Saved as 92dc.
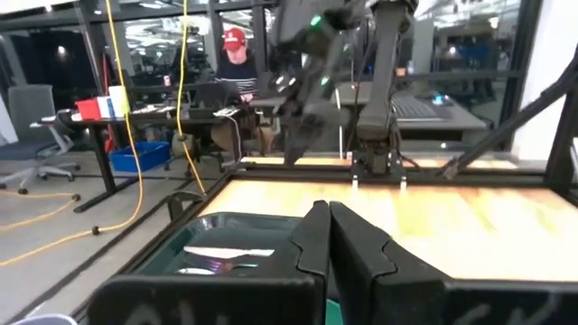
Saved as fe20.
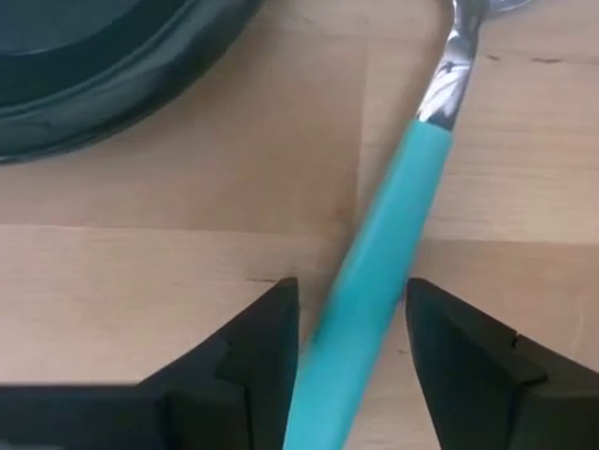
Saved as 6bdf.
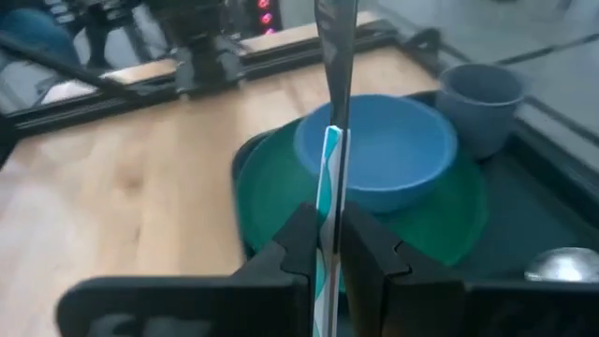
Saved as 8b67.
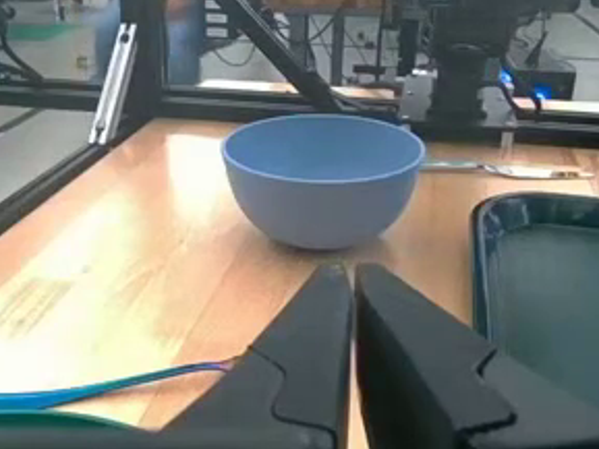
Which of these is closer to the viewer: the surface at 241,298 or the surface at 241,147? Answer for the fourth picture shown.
the surface at 241,298
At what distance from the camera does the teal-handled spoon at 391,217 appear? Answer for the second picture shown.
0.10m
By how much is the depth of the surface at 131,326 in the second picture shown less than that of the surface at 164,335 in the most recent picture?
0.29m
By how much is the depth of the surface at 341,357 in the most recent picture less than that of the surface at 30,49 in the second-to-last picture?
0.33m
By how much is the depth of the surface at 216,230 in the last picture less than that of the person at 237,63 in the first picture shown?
2.15m
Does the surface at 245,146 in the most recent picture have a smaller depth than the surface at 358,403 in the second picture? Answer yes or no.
no
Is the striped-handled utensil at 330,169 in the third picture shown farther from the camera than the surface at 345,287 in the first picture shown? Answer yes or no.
yes
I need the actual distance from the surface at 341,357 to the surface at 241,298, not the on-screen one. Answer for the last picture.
0.36m
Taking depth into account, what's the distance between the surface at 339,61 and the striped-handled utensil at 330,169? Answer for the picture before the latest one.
0.04m
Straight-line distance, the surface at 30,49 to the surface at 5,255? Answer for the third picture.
0.27m
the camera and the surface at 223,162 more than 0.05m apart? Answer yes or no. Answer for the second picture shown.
yes
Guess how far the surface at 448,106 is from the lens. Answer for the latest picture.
0.74m
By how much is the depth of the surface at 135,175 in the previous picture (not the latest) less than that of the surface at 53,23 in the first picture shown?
2.90m
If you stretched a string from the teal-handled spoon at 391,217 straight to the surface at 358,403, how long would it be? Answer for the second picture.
0.05m
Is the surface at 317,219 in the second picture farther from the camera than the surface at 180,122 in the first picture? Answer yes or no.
no
